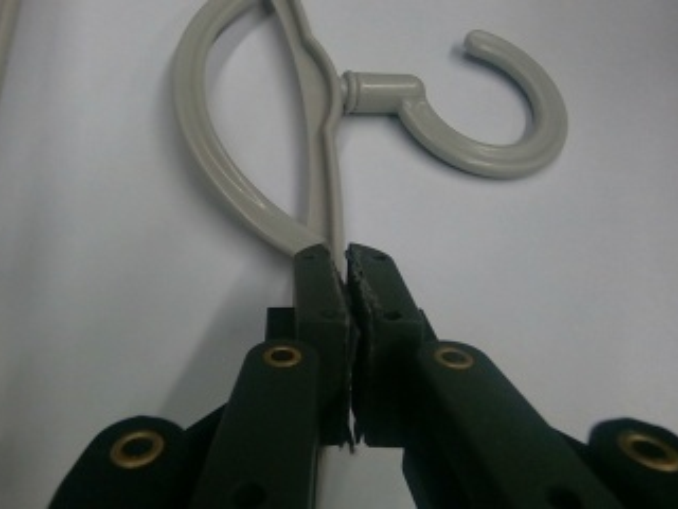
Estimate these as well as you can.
Quick one: the surface at (x=534, y=164) nearer the lens than the surface at (x=176, y=225)? Yes or no?
=> No
As seen in the photo, which lies farther from the camera: the surface at (x=195, y=325) or the hook at (x=486, y=160)?
=> The hook at (x=486, y=160) lies farther out.
Can you tell how far the surface at (x=270, y=28) is from the camera (inches)? Roughly is fine.
=> Around 7 inches.
What's the distance to the surface at (x=363, y=98) from the camera position (inches)? Roughly is fine.
=> Roughly 6 inches.
please estimate depth for the surface at (x=155, y=145)
I need it in inches. Roughly is fine.
=> Its depth is about 6 inches.
Give the 3D distance separating the surface at (x=195, y=325) and the surface at (x=380, y=170). I need it in inches. Roughly is fine.
=> Looks like 3 inches.
How far off is the hook at (x=486, y=160) from the surface at (x=176, y=225) (inches)? Roughly is fine.
=> Roughly 4 inches in a straight line.
Checking: how far is the surface at (x=380, y=170) from my camera right now (inches)? Roughly is fine.
=> 6 inches from the camera.
